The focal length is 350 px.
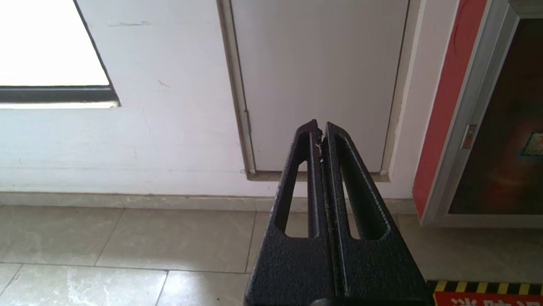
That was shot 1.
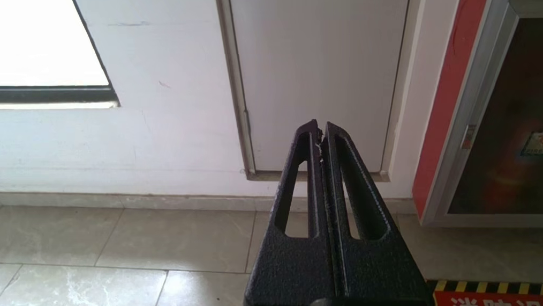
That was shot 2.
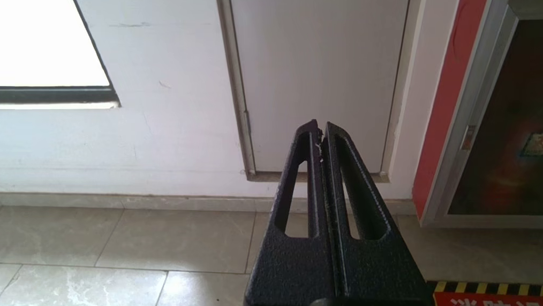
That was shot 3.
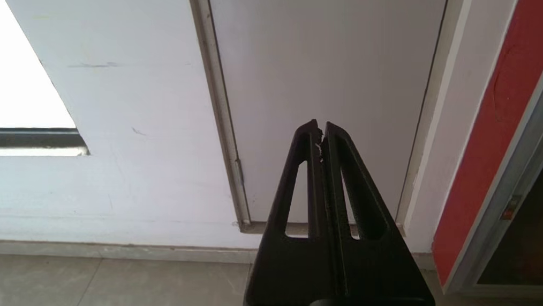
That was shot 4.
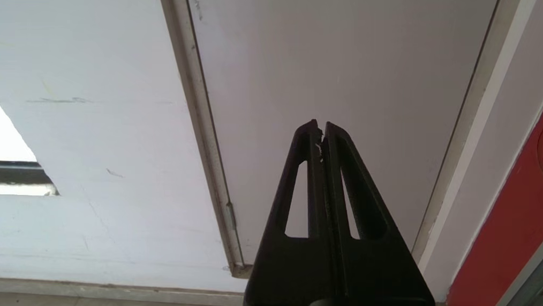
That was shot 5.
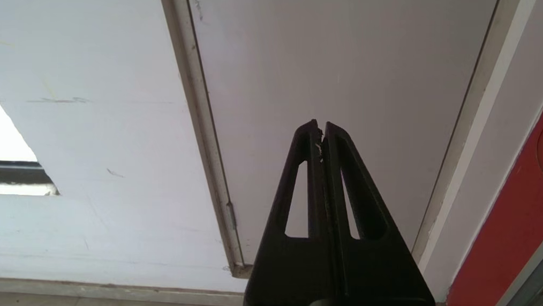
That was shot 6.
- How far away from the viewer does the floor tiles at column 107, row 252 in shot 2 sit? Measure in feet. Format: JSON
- {"value_ft": 4.8}
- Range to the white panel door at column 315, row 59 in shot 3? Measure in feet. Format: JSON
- {"value_ft": 3.5}
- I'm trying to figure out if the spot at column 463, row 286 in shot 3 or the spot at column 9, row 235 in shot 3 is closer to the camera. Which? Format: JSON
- {"value": "spot at column 463, row 286 in shot 3"}
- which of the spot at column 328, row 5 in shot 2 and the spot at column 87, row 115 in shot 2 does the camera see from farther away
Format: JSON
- {"value": "spot at column 87, row 115 in shot 2"}
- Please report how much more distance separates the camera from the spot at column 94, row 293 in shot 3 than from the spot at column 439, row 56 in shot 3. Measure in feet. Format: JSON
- {"value_ft": 1.1}
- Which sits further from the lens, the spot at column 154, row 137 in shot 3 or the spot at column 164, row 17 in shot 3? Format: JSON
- {"value": "spot at column 154, row 137 in shot 3"}
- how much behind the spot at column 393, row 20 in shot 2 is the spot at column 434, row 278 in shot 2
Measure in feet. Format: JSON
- {"value_ft": 0.8}
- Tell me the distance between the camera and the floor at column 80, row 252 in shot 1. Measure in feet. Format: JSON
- {"value_ft": 4.8}
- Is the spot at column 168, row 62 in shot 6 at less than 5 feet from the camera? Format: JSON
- {"value": true}
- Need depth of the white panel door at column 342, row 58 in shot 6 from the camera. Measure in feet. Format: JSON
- {"value_ft": 2.0}
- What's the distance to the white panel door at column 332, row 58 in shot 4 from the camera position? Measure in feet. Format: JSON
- {"value_ft": 2.6}
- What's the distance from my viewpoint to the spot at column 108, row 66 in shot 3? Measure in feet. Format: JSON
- {"value_ft": 3.8}
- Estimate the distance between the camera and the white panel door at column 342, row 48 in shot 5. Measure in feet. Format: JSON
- {"value_ft": 2.0}
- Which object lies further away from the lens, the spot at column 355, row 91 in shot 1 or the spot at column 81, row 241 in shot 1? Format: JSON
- {"value": "spot at column 81, row 241 in shot 1"}
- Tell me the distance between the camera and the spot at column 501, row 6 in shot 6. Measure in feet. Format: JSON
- {"value_ft": 1.7}
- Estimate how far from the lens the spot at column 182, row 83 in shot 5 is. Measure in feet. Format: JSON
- {"value_ft": 2.2}
